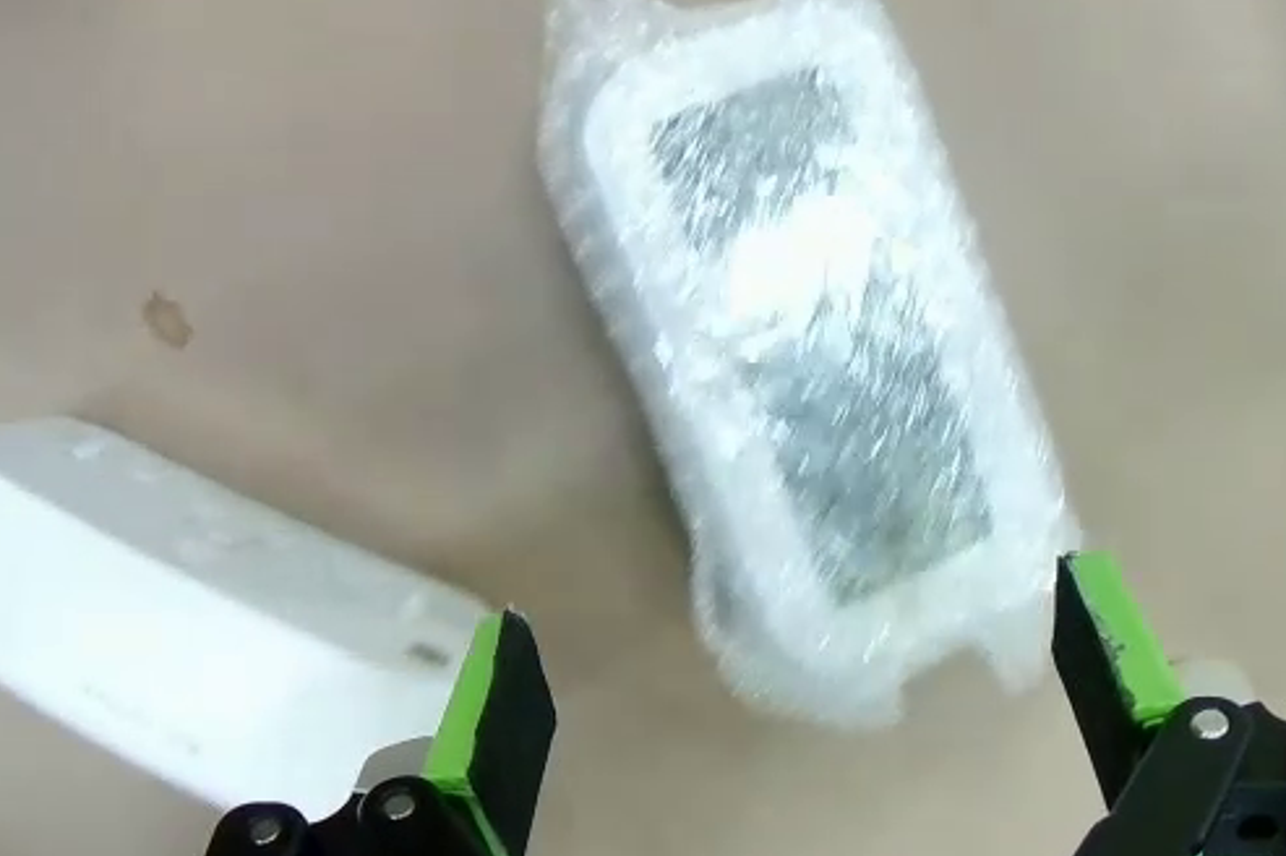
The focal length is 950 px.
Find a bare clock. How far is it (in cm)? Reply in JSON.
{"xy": [173, 611], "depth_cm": 15.4}
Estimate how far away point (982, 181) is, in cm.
25.2
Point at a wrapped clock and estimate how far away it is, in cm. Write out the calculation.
Position in the image: (796, 387)
Edge pixels: (691, 5), (922, 671)
Apparent span = √((922 - 691)² + (671 - 5)²) = 705 px
Physical span ≈ 15.5 cm
Depth = focal length × physical span / apparent span = 950 × 15.5 / 705 = 20.9 cm
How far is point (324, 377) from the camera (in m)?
0.23
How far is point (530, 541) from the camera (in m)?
0.23
